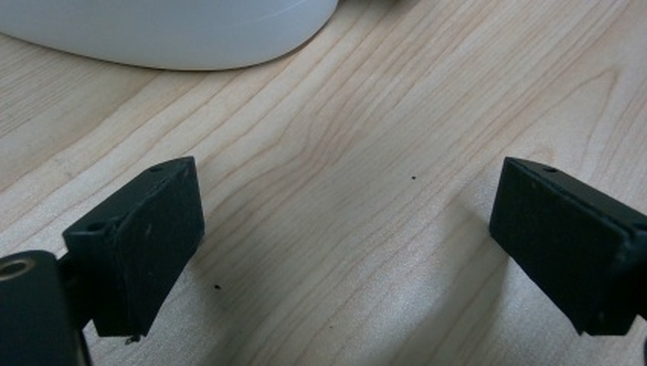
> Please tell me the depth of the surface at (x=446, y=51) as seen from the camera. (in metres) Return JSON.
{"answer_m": 0.127}
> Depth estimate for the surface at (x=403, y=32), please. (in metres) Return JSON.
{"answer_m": 0.131}
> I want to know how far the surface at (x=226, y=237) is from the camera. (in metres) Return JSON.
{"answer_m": 0.098}
